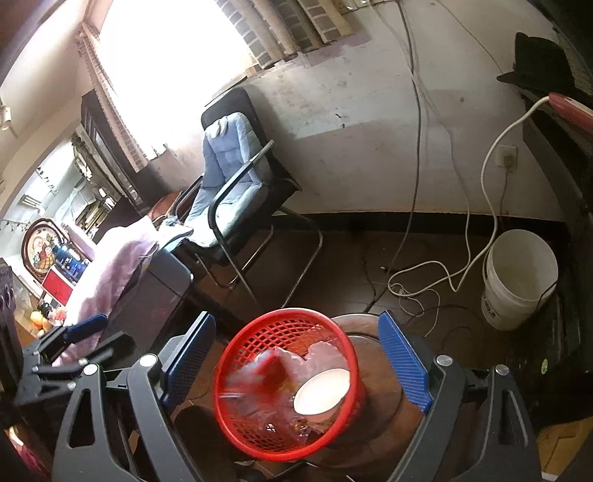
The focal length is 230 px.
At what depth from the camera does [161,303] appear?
294 mm

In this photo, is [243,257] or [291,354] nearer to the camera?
[291,354]

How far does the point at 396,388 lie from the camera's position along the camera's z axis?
30.3 centimetres

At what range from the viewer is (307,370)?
1.010 feet

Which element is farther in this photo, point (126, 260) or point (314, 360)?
point (314, 360)

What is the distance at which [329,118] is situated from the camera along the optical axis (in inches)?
29.87

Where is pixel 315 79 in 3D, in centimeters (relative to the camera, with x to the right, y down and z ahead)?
(6.0, -61.9, 64.6)

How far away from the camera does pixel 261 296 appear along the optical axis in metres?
1.187

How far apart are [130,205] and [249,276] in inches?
59.47

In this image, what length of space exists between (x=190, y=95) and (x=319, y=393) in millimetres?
1316

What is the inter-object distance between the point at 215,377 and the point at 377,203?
0.951 meters

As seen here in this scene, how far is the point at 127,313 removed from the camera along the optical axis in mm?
245

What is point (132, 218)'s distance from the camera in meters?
1.732

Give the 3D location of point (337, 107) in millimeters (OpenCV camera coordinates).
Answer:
(143, -532, 706)

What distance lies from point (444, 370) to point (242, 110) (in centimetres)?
98.6

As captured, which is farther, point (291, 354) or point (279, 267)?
point (279, 267)

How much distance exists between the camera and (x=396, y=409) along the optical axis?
0.280m

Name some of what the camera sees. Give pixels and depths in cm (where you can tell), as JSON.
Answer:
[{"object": "white bucket", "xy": [515, 278]}, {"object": "blue cushion", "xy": [230, 174]}, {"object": "round wooden stool", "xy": [386, 408], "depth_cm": 28.9}, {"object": "wrapper", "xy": [274, 375], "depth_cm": 32.4}]
